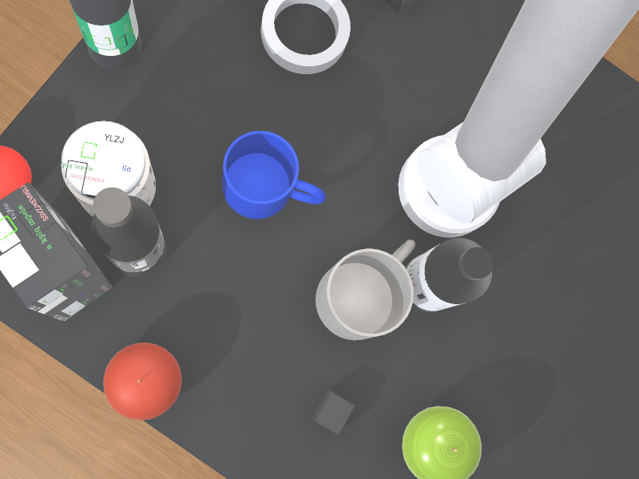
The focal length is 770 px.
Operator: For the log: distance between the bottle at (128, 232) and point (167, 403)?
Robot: 7.9 inches
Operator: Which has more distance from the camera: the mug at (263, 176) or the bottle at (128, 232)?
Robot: The mug
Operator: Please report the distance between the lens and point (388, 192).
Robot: 35.4 inches
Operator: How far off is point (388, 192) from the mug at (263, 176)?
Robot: 5.8 inches
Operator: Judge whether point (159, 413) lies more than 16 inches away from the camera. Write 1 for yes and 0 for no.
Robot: 1
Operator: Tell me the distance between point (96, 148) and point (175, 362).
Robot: 9.0 inches
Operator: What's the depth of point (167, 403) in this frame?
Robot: 30.4 inches
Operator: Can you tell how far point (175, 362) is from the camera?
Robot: 31.0 inches
